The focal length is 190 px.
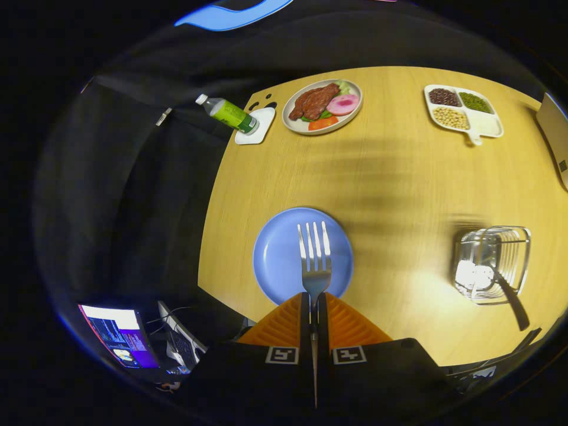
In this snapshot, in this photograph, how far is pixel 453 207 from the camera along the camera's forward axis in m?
0.210

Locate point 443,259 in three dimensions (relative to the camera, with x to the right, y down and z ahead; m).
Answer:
(0.231, 0.078, 0.206)

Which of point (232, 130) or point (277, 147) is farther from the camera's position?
point (232, 130)

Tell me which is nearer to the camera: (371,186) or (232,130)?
(371,186)

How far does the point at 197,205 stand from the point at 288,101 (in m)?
0.720

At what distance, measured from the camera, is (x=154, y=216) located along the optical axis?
77.3cm

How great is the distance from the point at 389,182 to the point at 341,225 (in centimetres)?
11.9

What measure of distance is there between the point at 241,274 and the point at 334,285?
24.7 cm

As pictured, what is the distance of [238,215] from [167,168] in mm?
597

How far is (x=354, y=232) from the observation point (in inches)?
12.03

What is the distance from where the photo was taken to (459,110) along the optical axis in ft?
0.646

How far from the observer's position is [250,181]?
490 millimetres

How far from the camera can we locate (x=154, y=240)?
773 mm

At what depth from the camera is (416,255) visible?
0.235 m

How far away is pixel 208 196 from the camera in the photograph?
967 mm

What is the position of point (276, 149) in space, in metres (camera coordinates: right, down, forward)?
(-0.023, -0.182, 0.463)

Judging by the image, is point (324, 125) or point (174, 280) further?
point (174, 280)
